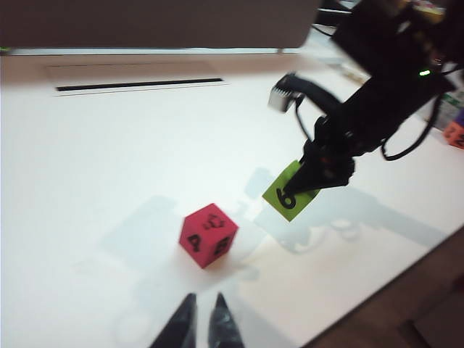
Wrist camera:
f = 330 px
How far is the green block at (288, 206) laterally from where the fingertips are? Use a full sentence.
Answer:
For the fingers to line up with the green block at (288, 206), the hand should shift 0.072 metres right.
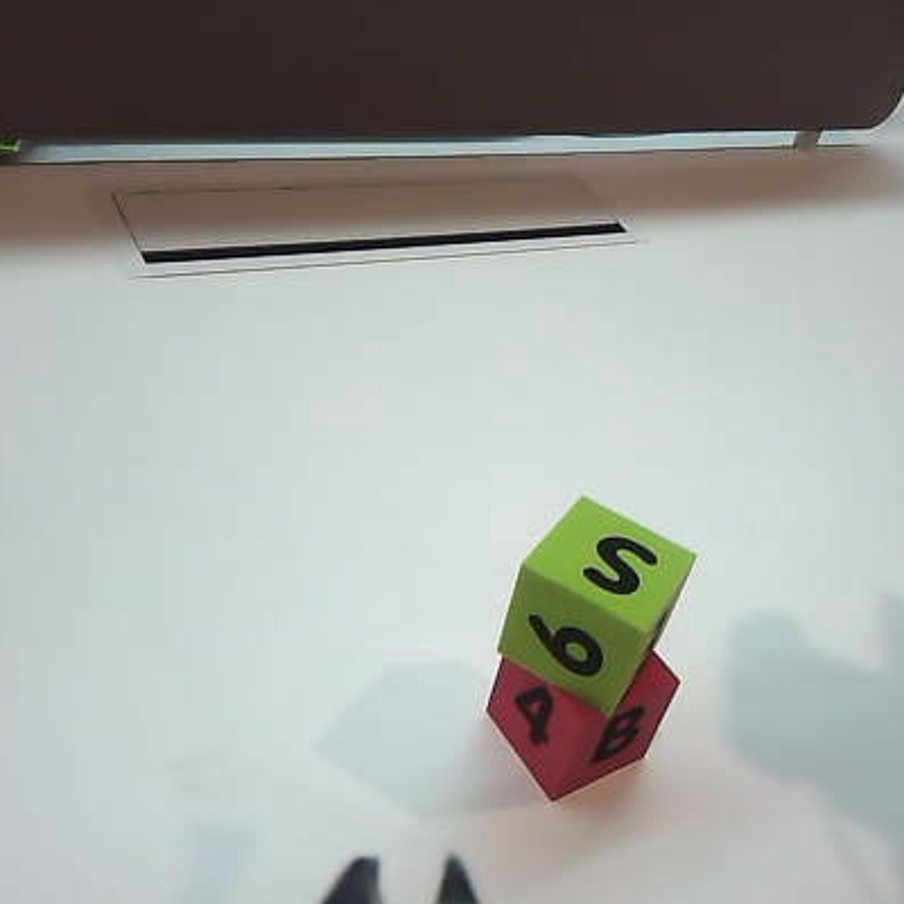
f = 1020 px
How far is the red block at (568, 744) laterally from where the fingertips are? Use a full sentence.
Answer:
For the fingers to line up with the red block at (568, 744), the hand should shift 0.029 metres right.
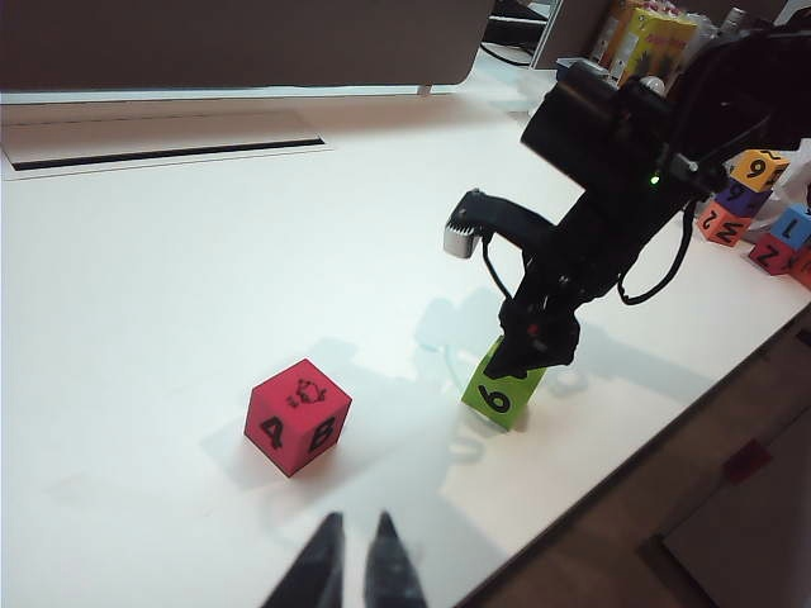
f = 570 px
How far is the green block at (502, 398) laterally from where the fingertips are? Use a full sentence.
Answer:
For the fingers to line up with the green block at (502, 398), the hand should shift 0.079 metres right.
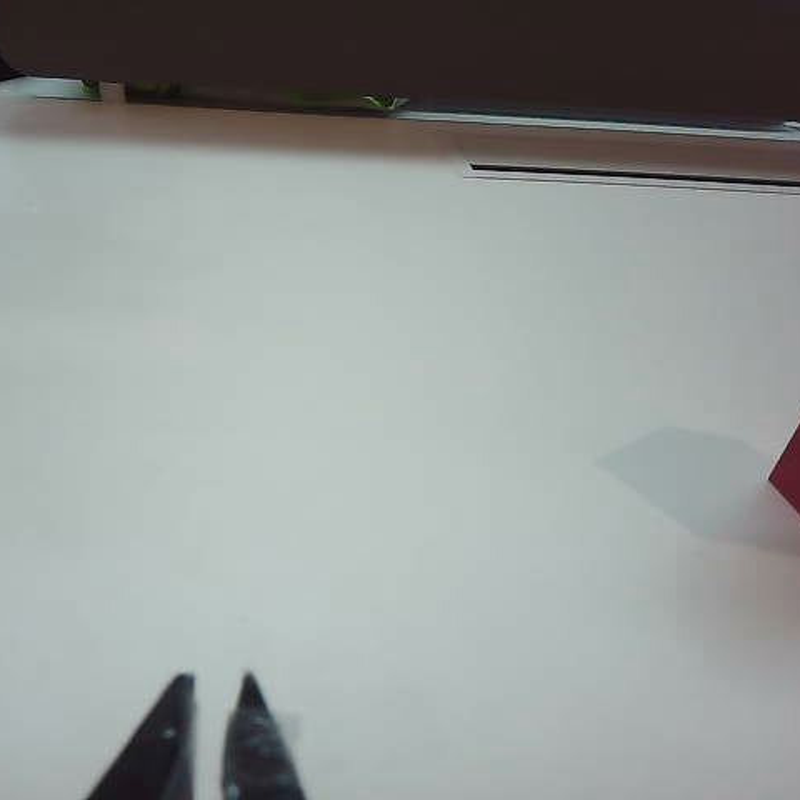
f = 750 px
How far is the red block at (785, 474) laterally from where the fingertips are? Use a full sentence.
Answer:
For the fingers to line up with the red block at (785, 474), the hand should shift 0.217 metres right.
